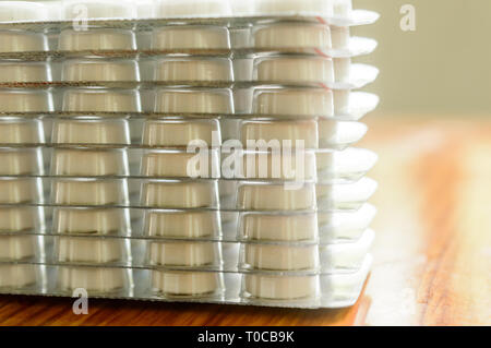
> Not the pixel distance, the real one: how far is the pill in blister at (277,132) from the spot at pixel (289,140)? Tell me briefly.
Straight line: 2 mm.
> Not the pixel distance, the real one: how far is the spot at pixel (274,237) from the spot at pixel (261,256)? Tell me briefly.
Straight line: 3 mm.
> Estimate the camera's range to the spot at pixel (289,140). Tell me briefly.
Its depth is about 141 mm.
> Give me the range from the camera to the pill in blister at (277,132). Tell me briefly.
Somewhere near 142 mm.
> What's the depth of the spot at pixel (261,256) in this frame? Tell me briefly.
The camera is 145 mm from the spot at pixel (261,256).
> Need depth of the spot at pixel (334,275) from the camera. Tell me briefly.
That's 151 mm.
